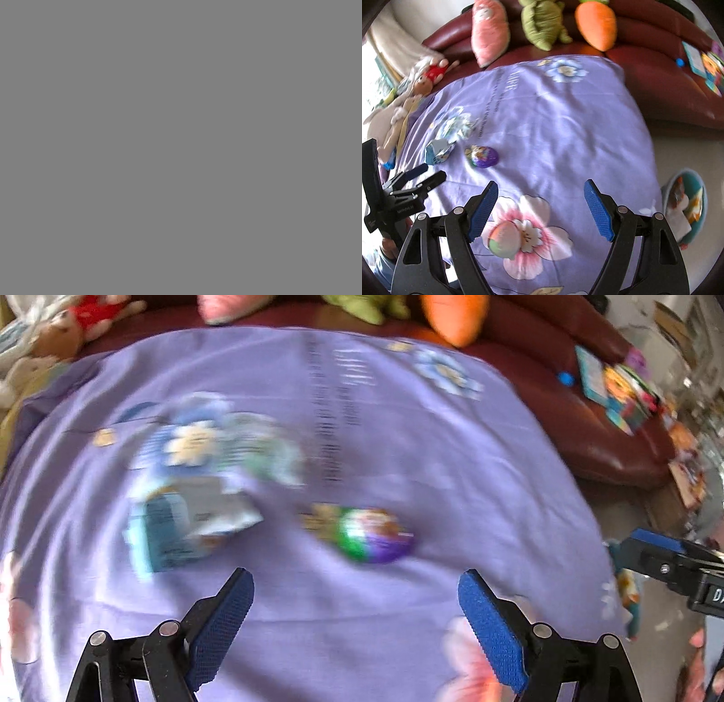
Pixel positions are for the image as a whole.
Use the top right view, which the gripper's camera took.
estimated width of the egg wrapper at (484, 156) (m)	0.047
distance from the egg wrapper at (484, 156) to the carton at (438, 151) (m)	0.157
